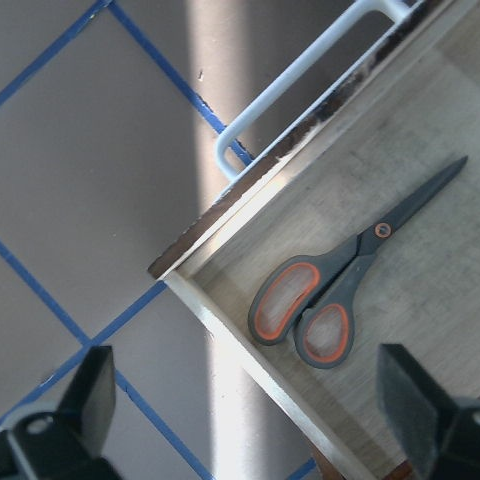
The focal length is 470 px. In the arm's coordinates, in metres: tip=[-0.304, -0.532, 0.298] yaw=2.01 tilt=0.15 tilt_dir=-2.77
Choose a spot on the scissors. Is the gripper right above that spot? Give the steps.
Scissors: pixel (307, 294)
Spot straight below the gripper: (232, 280)
Error right in the image ~ 0.051 m
Error up in the image ~ -0.009 m
Image right, in the arm's axes = (cos(yaw), sin(yaw)) = (cos(2.01), sin(2.01)) = (-0.425, 0.905)
Image up, in the arm's axes = (-sin(yaw), cos(yaw)) = (-0.905, -0.425)
Move = error right * image right + error up * image up = 0.051 * (-0.425, 0.905) + (-0.009) * (-0.905, -0.425) = (-0.014, 0.050) m
New position = tip + move = (-0.304, -0.532) + (-0.014, 0.050) = (-0.318, -0.482) m
Length of the move = sqrt((-0.014)**2 + 0.050**2) = 0.052 m
Lined up (within 0.02 m)? 0.052 >= 0.02, so no
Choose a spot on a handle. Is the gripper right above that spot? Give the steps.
Handle: pixel (260, 104)
Spot straight below the gripper: (232, 280)
Error right in the image ~ 0.019 m
Error up in the image ~ 0.115 m
Image right, in the arm's axes = (cos(yaw), sin(yaw)) = (cos(2.01), sin(2.01)) = (-0.425, 0.905)
Image up, in the arm's axes = (-sin(yaw), cos(yaw)) = (-0.905, -0.425)
Move = error right * image right + error up * image up = 0.019 * (-0.425, 0.905) + 0.115 * (-0.905, -0.425) = (-0.112, -0.032) m
New position = tip + move = (-0.304, -0.532) + (-0.112, -0.032) = (-0.416, -0.564) m
Length of the move = sqrt((-0.112)**2 + (-0.032)**2) = 0.116 m
Lined up (within 0.02 m)? 0.116 >= 0.02, so no
